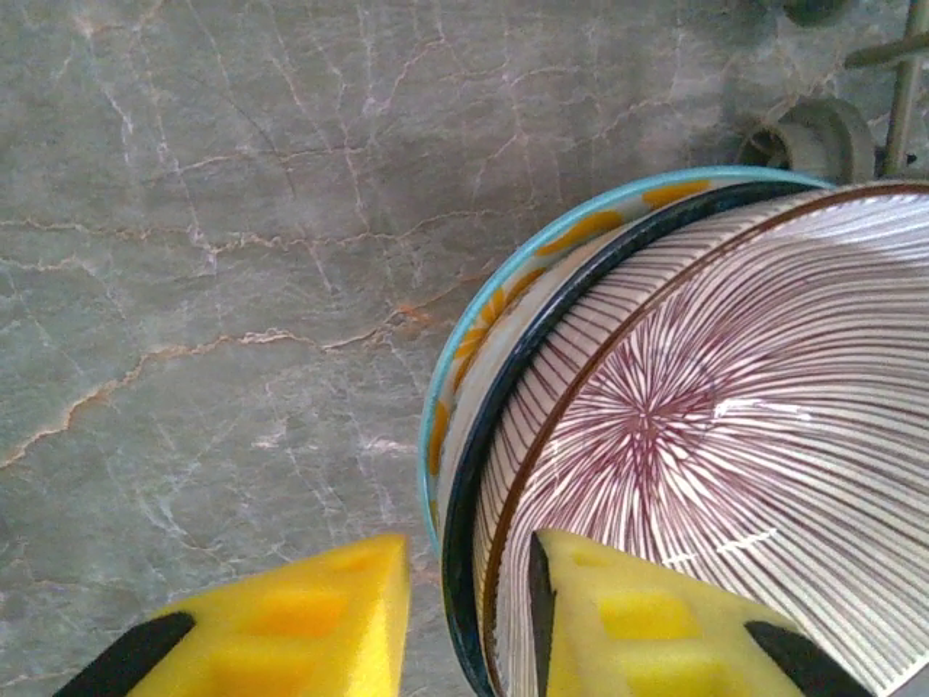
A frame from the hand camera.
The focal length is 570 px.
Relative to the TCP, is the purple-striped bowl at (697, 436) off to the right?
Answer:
Yes
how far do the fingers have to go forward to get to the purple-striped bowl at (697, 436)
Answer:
Approximately 5.0 centimeters
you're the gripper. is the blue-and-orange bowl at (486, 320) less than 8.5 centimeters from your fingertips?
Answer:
Yes
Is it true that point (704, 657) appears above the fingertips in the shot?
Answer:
No
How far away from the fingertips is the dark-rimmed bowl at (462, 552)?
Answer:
Approximately 0.3 centimeters
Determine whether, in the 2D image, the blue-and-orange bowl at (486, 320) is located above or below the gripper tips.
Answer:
Above
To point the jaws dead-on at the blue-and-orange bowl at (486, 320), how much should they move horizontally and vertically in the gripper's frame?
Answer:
Right: 0.4 centimeters / up: 2.9 centimeters
